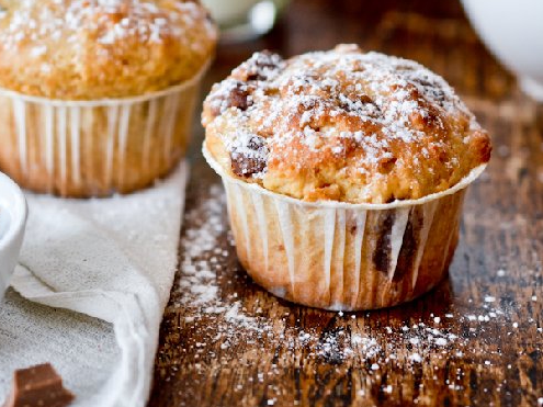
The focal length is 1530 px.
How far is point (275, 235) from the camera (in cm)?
38.9
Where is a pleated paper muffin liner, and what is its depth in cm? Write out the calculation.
Pixel: (343, 245)
Opposite edges: (234, 236), (453, 251)
Apparent size = √((453 - 234)² + (251 - 236)²) = 220 px
True size ≈ 5.6 cm
Depth = focal length × true size / apparent size = 1530 × 5.6 / 220 = 38.9 cm
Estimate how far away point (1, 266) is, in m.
0.36
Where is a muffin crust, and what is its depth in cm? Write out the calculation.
Pixel: (342, 126)
Opposite edges: (204, 115), (489, 142)
Apparent size = √((489 - 204)² + (142 - 115)²) = 286 px
True size ≈ 7.2 cm
Depth = focal length × true size / apparent size = 1530 × 7.2 / 286 = 38.5 cm
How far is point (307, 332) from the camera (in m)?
0.38
